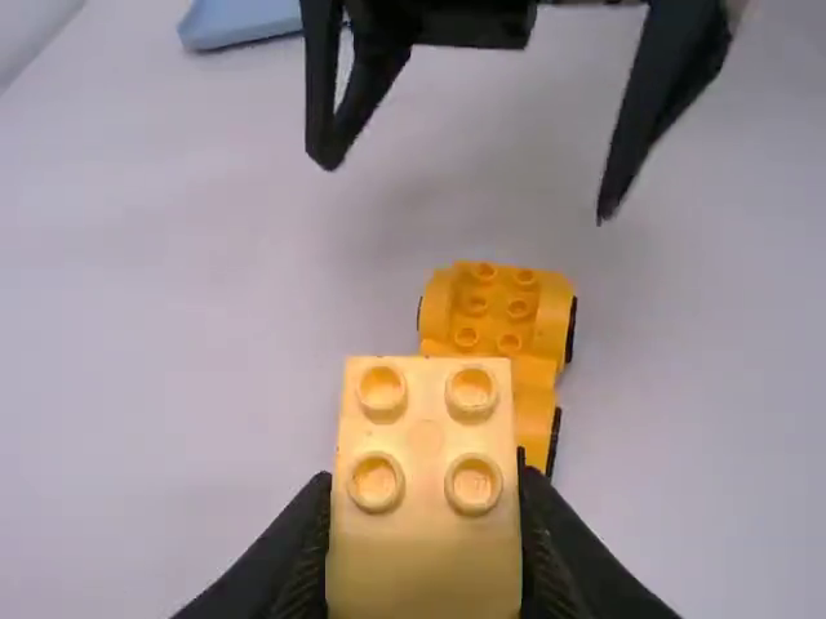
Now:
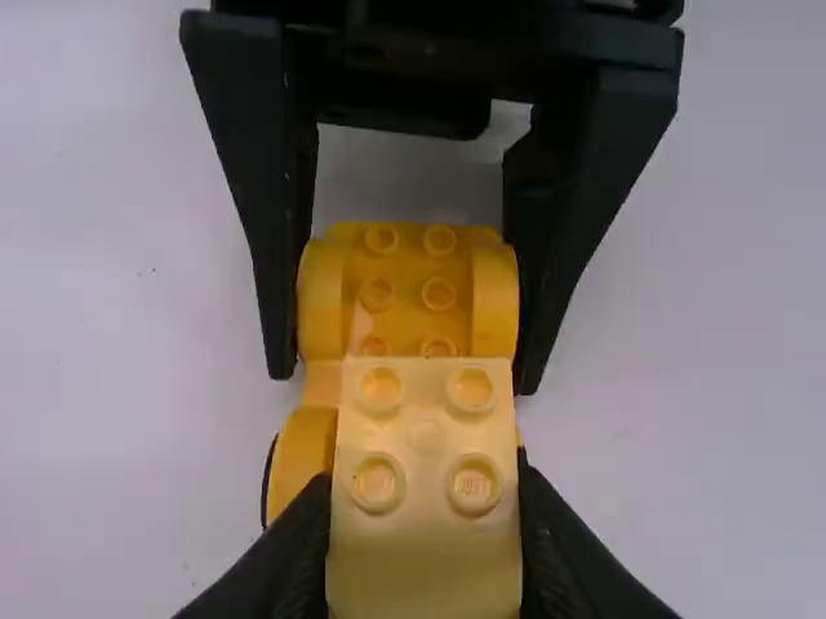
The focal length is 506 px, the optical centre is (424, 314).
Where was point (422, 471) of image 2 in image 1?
moved
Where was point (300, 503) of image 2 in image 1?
on the gripper
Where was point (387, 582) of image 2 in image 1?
moved
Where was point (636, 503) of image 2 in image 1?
[640, 426]
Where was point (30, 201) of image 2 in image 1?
[177, 304]
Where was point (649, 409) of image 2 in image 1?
[637, 363]
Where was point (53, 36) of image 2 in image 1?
[182, 204]
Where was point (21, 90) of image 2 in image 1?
[165, 239]
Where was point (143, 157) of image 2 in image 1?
[251, 265]
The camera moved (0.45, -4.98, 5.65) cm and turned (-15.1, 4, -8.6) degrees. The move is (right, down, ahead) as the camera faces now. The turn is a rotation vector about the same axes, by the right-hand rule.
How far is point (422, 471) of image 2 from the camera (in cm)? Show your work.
Match in image 1: it moved, so can't triangulate
Estimated depth ≈ 8.5 cm
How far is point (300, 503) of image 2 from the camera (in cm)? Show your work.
Match in image 1: it moves with the camera, so can't triangulate
Estimated depth ≈ 7.7 cm
